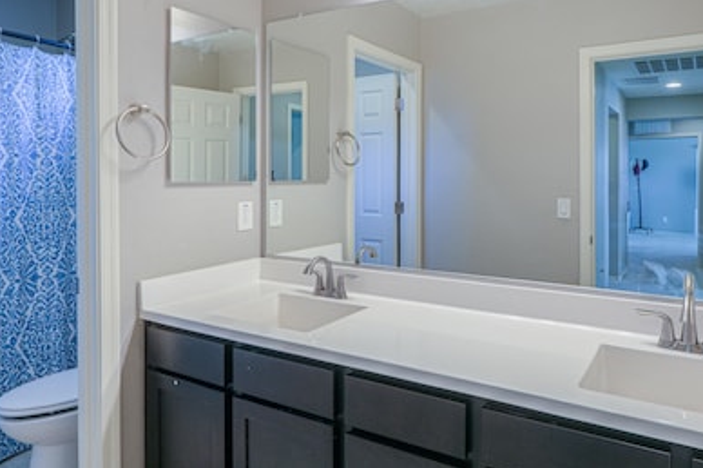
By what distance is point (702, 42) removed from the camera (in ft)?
4.23

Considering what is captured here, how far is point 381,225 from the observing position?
80.7 inches

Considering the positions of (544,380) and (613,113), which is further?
(613,113)

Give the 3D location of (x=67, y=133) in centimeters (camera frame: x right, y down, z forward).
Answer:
(-142, -53, 277)

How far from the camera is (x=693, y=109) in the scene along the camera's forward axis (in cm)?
134

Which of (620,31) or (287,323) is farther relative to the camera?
(287,323)

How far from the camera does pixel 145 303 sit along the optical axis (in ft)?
6.55

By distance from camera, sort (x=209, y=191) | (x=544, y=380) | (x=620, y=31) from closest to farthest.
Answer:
(x=544, y=380)
(x=620, y=31)
(x=209, y=191)

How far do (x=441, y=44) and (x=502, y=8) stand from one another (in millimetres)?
266

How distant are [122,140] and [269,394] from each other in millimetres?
992

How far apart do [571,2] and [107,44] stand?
1570 mm

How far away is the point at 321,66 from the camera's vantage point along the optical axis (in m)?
2.15

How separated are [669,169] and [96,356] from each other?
1981 millimetres

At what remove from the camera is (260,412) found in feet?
5.48

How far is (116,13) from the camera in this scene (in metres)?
1.79

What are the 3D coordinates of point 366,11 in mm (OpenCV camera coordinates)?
(67, -898, 1959)

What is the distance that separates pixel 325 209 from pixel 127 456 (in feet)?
3.71

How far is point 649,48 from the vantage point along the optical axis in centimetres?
139

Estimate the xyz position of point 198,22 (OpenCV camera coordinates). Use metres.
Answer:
(-0.60, -0.85, 2.03)

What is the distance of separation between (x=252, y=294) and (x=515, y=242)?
1.08m

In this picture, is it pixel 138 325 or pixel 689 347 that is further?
pixel 138 325

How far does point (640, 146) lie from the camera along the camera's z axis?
1.46 m

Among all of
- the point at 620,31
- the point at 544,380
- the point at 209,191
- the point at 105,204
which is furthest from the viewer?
the point at 209,191
